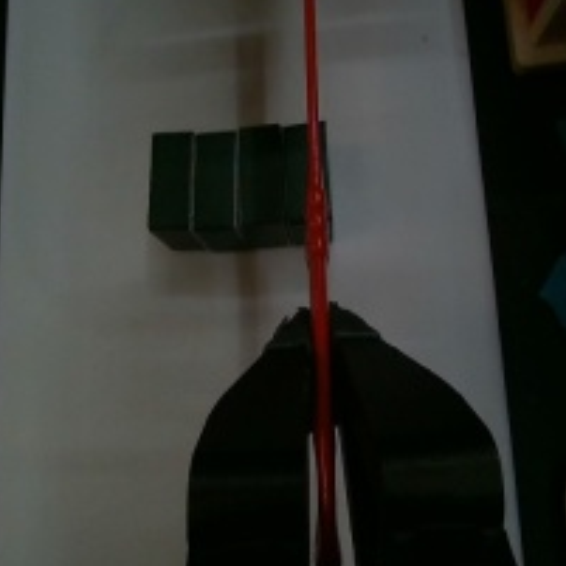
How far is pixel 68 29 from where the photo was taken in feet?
0.877

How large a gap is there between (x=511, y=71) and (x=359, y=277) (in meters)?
0.118

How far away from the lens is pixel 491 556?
0.221ft

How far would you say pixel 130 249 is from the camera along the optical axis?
246 millimetres

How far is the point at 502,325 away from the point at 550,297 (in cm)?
2.7

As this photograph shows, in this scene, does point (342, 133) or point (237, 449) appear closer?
point (237, 449)

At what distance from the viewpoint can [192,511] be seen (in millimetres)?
72

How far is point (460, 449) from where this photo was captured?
7.1 centimetres

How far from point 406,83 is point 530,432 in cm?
15.0

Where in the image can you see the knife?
(311, 88)

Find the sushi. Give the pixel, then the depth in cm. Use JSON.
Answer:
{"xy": [226, 187], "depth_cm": 20.4}

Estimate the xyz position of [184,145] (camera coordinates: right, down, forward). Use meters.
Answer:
(-0.046, -0.049, 0.208)

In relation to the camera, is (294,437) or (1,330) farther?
(1,330)

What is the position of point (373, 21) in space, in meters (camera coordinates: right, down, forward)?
(0.051, -0.111, 0.246)

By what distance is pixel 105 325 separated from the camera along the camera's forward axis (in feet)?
0.794

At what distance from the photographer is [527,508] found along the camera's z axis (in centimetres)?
20.7

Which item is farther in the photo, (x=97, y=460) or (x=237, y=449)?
(x=97, y=460)

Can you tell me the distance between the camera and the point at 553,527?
205 mm

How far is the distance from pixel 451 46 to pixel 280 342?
192 mm
